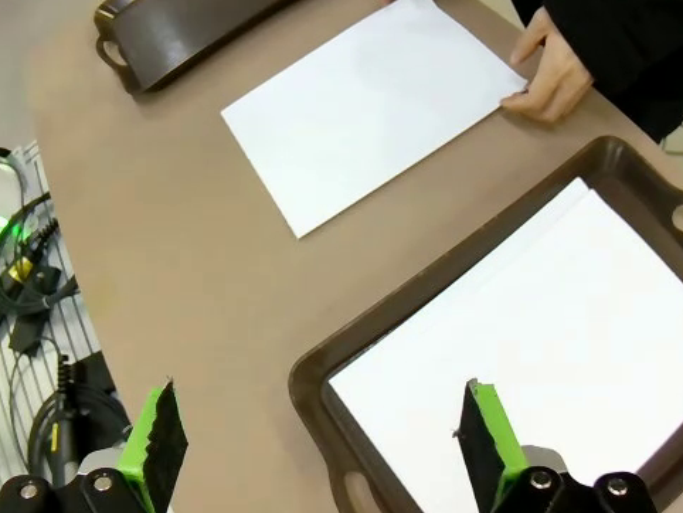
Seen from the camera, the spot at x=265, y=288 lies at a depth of 48.9 centimeters.
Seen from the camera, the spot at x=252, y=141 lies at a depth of 56.0 centimeters.
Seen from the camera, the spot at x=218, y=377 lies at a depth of 46.9 centimeters.
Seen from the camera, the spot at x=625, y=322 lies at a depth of 37.9 centimeters.
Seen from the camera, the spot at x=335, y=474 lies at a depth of 38.7 centimeters.
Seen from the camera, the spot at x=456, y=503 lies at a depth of 36.6 centimeters.
